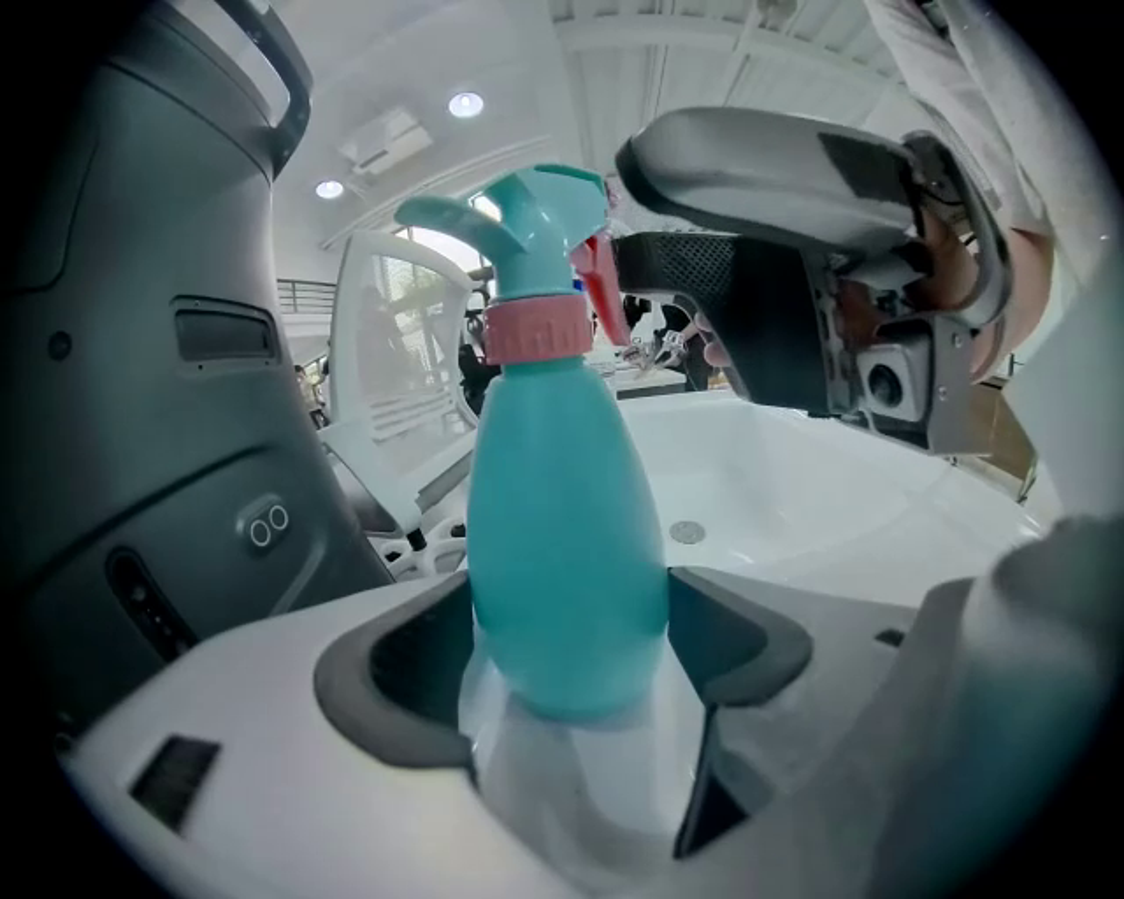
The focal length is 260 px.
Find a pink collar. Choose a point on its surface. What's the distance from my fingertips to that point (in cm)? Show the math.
Where the fingertips would meet: pixel (584, 564), depth ≈ 11.0 cm
Pink collar: pixel (531, 329), depth ≈ 7.6 cm
Forward = object depth - fingertip depth = 7.6 - 11.0 = -3.4 cm
Right of the fingertips ≈ -1.9 cm
Down from the fingertips ≈ -8.8 cm
Total distance = sqrt(forward^2 + right^2 + down^2) = sqrt((-3.4)^2 + (-1.9)^2 + (-8.8)^2) = 9.6 cm
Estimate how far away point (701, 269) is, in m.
0.088
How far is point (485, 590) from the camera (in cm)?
9.1
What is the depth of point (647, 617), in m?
0.090
